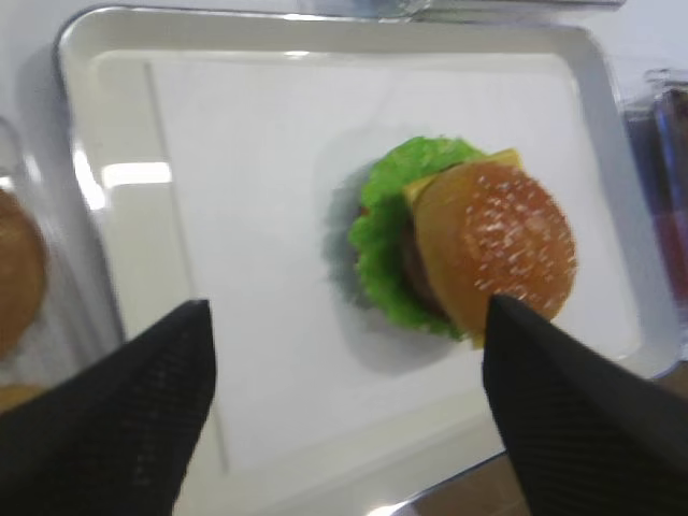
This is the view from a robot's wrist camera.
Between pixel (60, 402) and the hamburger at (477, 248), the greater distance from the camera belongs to the hamburger at (477, 248).
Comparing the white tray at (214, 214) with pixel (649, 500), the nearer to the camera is pixel (649, 500).
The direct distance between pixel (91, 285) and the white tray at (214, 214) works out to 62 mm.
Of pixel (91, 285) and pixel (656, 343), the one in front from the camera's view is pixel (91, 285).
